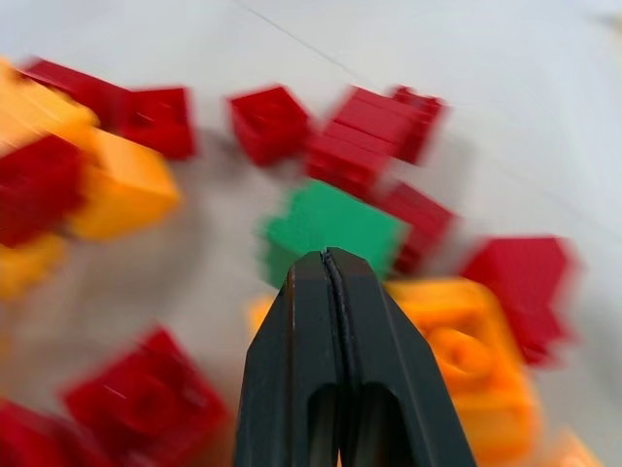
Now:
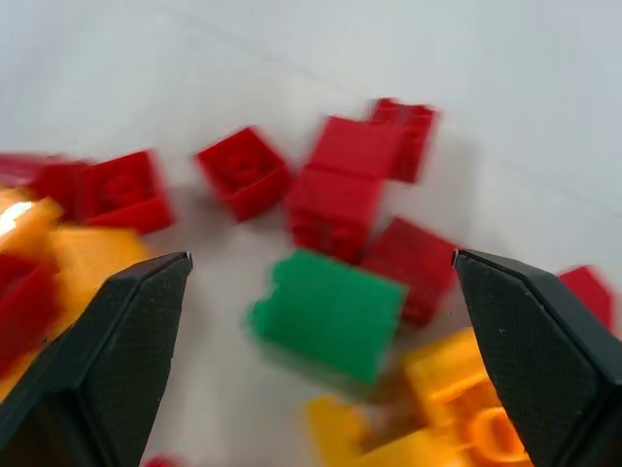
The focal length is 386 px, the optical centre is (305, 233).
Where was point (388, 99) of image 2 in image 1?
[405, 88]
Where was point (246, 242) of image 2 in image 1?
[261, 184]
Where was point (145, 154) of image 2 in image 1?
[182, 90]
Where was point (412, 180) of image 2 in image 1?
[417, 162]
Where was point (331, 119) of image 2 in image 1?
[357, 89]
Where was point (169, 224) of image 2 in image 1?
[193, 155]
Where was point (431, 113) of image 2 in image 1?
[442, 106]
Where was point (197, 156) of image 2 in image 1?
[230, 101]
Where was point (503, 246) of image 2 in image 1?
[489, 226]
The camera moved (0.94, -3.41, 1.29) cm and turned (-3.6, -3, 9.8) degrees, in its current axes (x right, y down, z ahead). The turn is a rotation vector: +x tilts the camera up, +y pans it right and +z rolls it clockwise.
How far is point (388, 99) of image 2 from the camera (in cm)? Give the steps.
In image 1: (405, 88)
Lens distortion: small
With the camera's turn undone = (405, 88) rotated by (3.6, 3, -9.8) degrees = (400, 40)
Shift in y = 40 - 99 = -59 px
Pixels from centre = 40 - 233 = -193 px
Depth = (focal length * move down - pixels from centre * move ahead) / shift = (386 * (-3.41) - (-193) * 1.29) / (-59) = (-1316.26 - (-248.97)) / (-59) = -1067.29 / (-59) = 18.1 cm
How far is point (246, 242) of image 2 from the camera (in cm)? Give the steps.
In image 1: (261, 184)
Lens distortion: small
With the camera's turn undone = (261, 184) rotated by (3.6, 3, -9.8) degrees = (271, 166)
Shift in y = 166 - 242 = -76 px
Pixels from centre = 166 - 233 = -67 px
Depth = (focal length * move down - pixels from centre * move ahead) / shift = (386 * (-3.41) - (-67) * 1.29) / (-76) = (-1316.26 - (-86.43)) / (-76) = -1229.83 / (-76) = 16.2 cm
